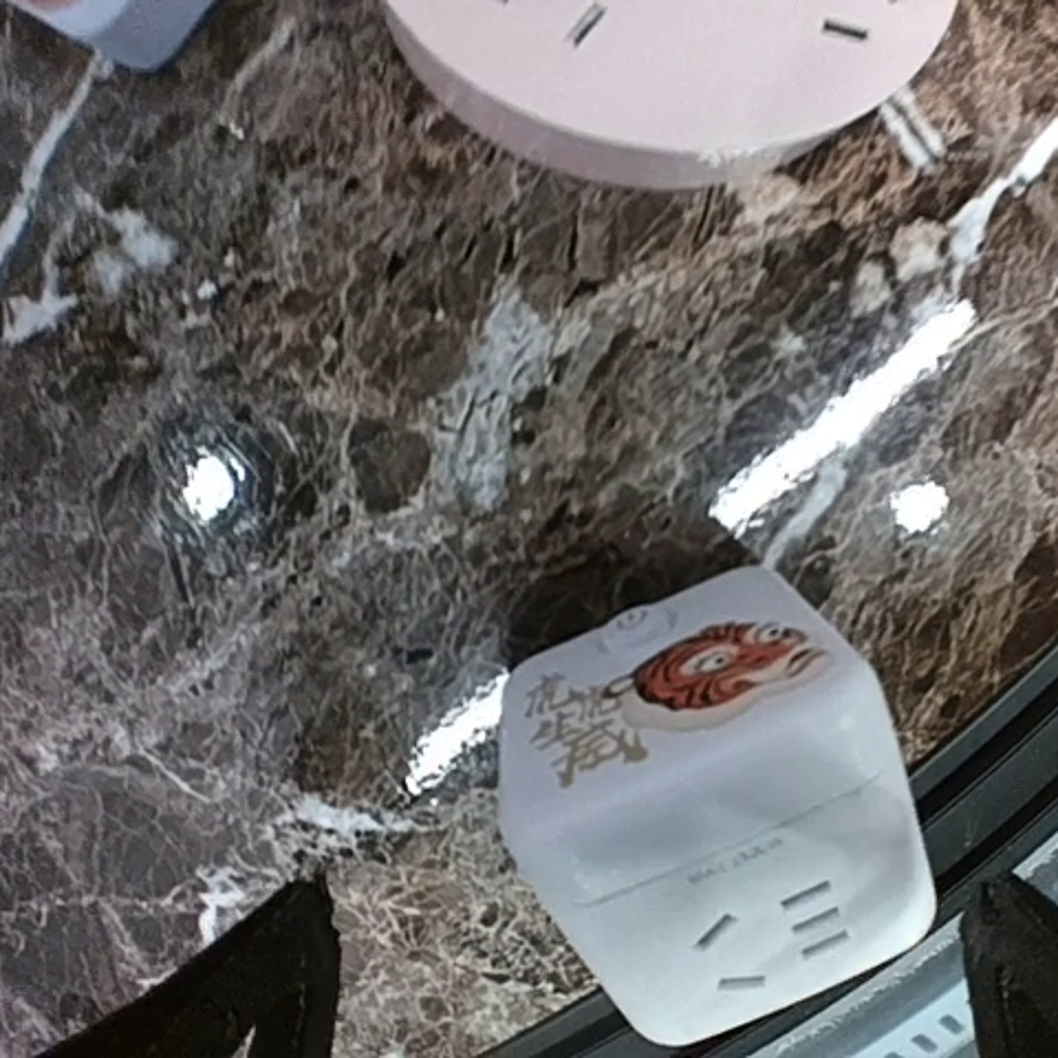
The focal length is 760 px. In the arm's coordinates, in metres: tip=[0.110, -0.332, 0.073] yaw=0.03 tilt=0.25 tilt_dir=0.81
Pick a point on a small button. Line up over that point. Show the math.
Small button: at (633, 629)
Where the gripper would land: (655, 914)
Error right in the picture ≈ 0.004 m
Error up in the picture ≈ 0.027 m
Picture right, in the arm's axes = (cos(yaw), sin(yaw)) = (cos(0.03), sin(0.03)) = (1.000, 0.030)
Picture up, in the arm's axes = (-sin(yaw), cos(yaw)) = (-0.030, 1.000)
Move = error right × picture right + error up × picture up = 0.004 × (1.000, 0.030) + 0.027 × (-0.030, 1.000) = (0.003, 0.027) m
New position = tip + move = (0.110, -0.332) + (0.003, 0.027) = (0.113, -0.305) m
Distance to move = √(0.003² + 0.027²) = 0.027 m
Lined up to begin with (within 0.02 m)? 0.027 ≥ 0.02, so no
